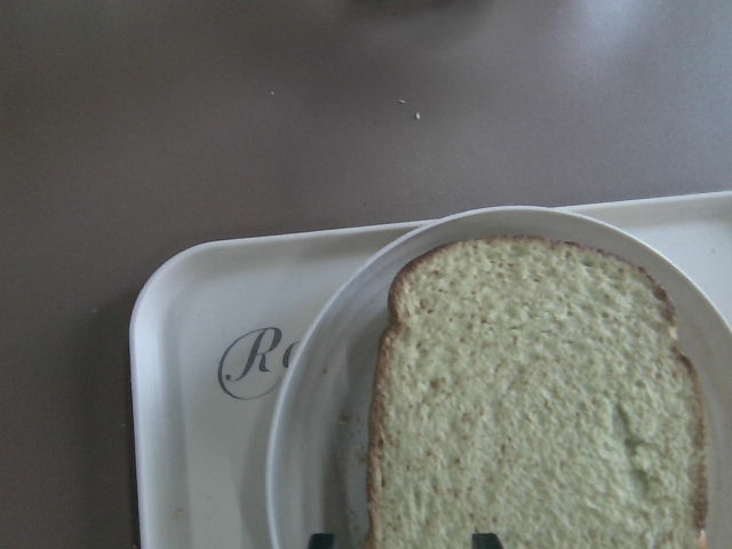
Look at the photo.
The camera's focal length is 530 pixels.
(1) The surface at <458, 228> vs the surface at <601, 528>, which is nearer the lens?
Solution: In the depth comparison of the surface at <458, 228> and the surface at <601, 528>, the closer one is the surface at <601, 528>.
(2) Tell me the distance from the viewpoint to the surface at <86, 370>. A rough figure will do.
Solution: Looking through the camera, the surface at <86, 370> is about 21 cm away.
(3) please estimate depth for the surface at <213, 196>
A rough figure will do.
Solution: The scene depth at the surface at <213, 196> is 23 cm.
